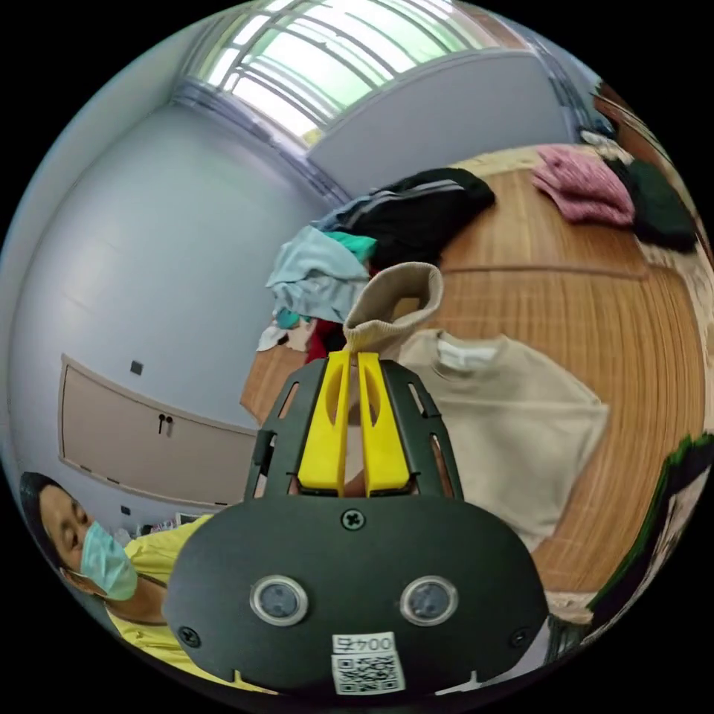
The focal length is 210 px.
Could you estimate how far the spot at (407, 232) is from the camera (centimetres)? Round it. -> About 71 centimetres
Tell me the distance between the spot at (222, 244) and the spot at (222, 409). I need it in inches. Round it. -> About 73 inches
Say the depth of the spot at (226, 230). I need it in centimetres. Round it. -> About 175 centimetres
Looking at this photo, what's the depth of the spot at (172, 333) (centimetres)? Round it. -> About 158 centimetres
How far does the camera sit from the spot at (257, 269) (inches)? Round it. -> About 84 inches
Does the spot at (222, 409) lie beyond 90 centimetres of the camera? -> Yes
